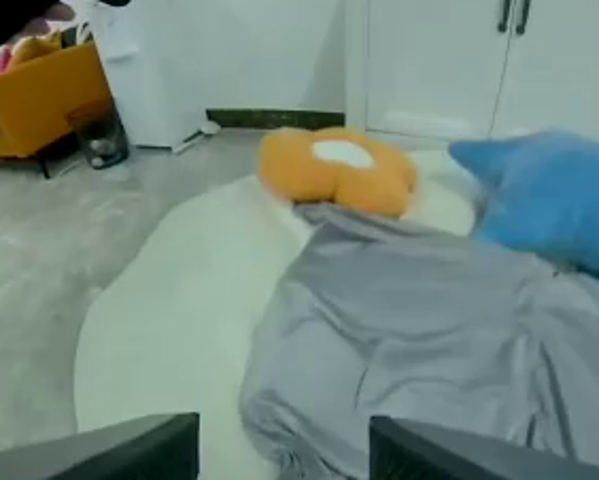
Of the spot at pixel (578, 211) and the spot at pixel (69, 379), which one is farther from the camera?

the spot at pixel (69, 379)

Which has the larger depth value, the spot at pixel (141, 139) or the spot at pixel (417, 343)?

the spot at pixel (141, 139)

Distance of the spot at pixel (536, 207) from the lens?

35.8 cm

